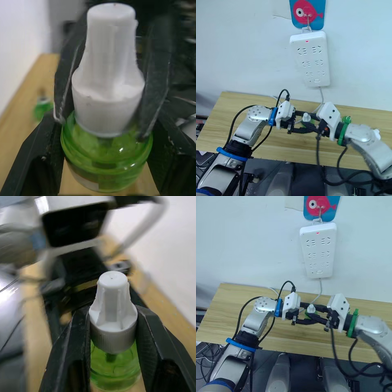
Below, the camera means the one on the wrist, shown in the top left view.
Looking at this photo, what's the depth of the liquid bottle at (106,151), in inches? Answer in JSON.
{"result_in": 2.4}
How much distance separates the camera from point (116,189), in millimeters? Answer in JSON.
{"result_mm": 69}
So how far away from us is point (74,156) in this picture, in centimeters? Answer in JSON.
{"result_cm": 6.4}
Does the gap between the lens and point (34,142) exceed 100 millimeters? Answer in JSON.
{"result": false}
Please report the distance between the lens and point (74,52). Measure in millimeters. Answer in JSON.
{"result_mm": 69}
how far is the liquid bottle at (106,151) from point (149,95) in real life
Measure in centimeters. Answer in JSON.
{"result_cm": 2.8}
